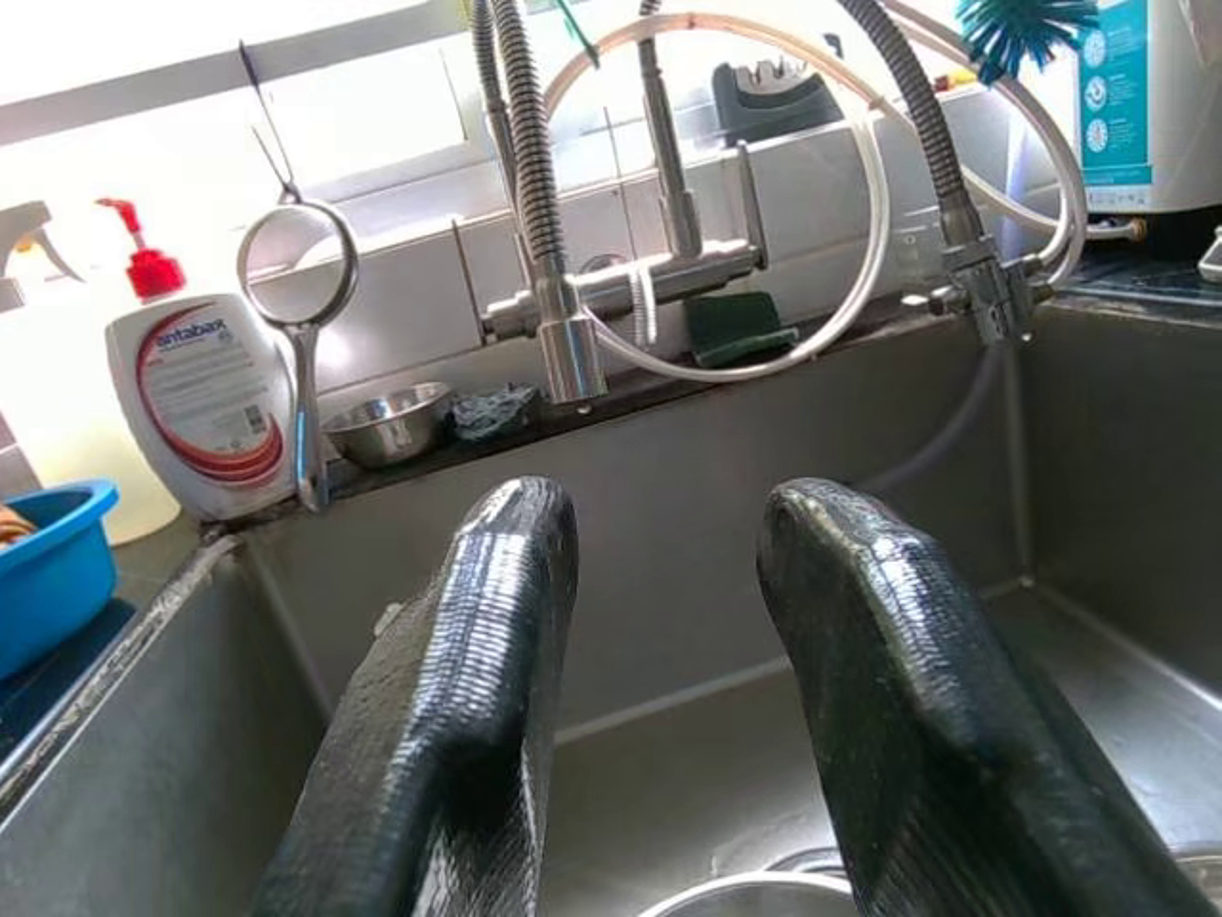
[request] Someone directly in front of the camera, looking back at it, wants to face the small steel bowl at (396, 428). Should they turn right or left?
[reply] right
[request] If the robot turns its camera a little to the left, does the small steel bowl at (396, 428) move toward the middle of the view?
[reply] yes
[request] If the photo were rotated a quarter turn clockwise, would the bottle at (197, 363) end up nearer the top or bottom?
[reply] top
